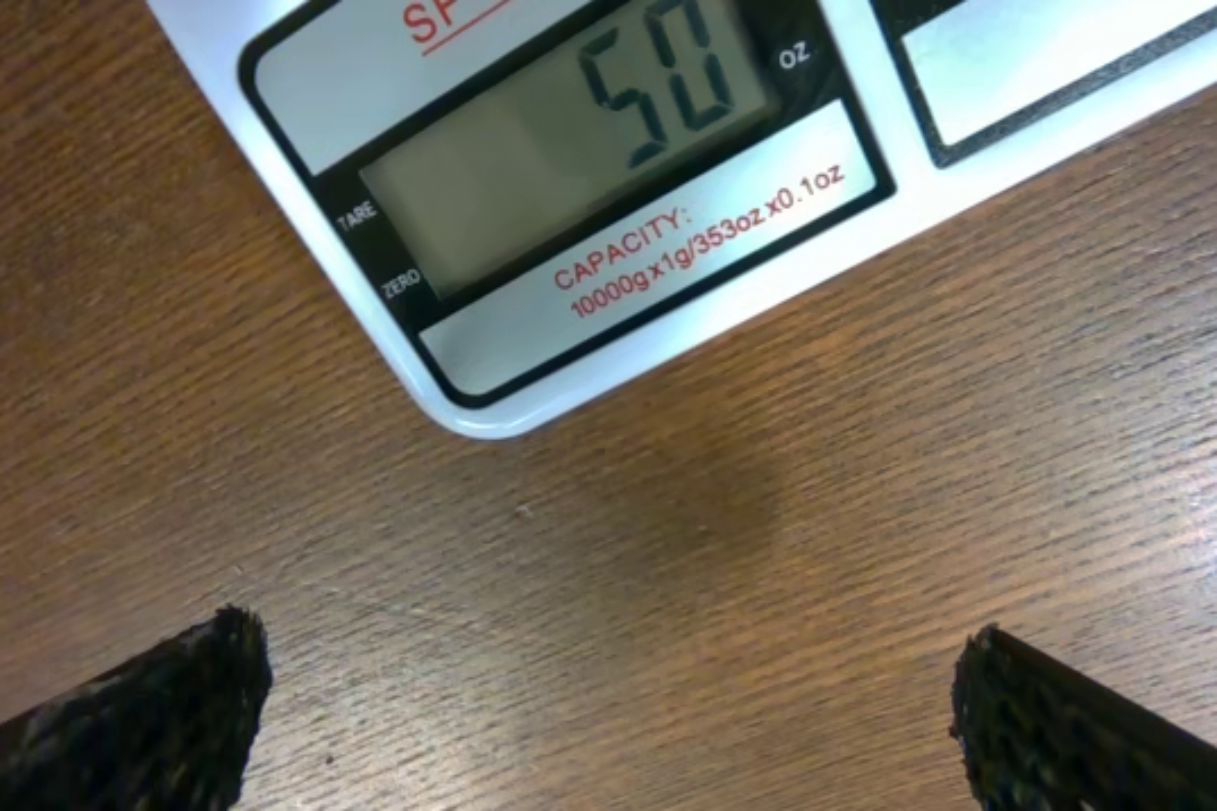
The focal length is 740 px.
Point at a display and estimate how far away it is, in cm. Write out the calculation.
Position in the image: (647, 89)
Edges: (397, 230), (744, 33)
Size in pixels = √((744 − 397)² + (230 − 33)²) = 399 px
Actual size ≈ 5.1 cm
Depth = focal length × actual size / size in pixels = 740 × 5.1 / 399 = 9.5 cm
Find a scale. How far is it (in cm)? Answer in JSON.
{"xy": [574, 173], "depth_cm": 9.6}
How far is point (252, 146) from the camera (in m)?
0.10
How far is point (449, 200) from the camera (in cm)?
9.7
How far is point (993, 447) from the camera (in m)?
0.12
